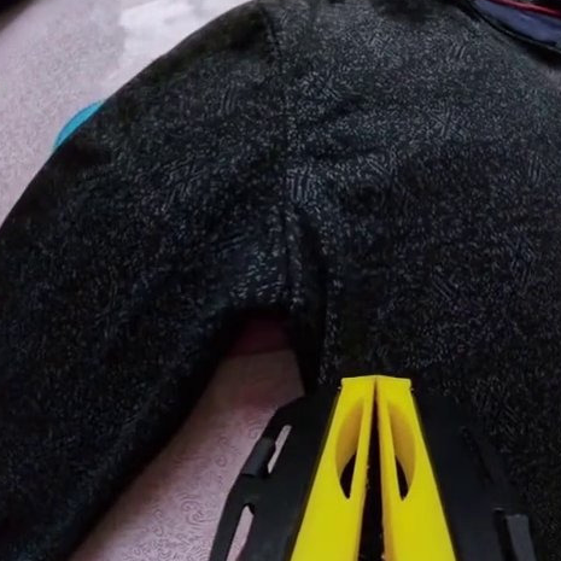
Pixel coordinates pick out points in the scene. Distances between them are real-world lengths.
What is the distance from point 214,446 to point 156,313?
0.078 meters

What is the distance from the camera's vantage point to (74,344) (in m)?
0.179

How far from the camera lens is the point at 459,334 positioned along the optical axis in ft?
0.552

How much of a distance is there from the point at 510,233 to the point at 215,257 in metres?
0.171

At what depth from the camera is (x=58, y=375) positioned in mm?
176

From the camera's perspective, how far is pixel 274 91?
206 mm

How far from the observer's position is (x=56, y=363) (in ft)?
0.584

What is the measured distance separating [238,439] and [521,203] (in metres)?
0.222

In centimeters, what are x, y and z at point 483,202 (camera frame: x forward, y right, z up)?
(18.2, 11.6, 5.4)

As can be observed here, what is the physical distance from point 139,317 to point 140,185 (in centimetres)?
7.8

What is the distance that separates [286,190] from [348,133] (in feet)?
0.169

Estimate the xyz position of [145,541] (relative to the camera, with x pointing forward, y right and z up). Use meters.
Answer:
(0.157, -0.091, -0.144)

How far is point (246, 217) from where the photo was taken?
0.186 metres

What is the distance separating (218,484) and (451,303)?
0.542ft

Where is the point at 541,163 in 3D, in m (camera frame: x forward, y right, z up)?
(0.188, 0.167, 0.095)

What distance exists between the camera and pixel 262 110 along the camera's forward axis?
20.3cm

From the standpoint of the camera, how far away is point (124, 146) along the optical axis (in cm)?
20.3

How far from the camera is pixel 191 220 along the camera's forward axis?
7.42 inches
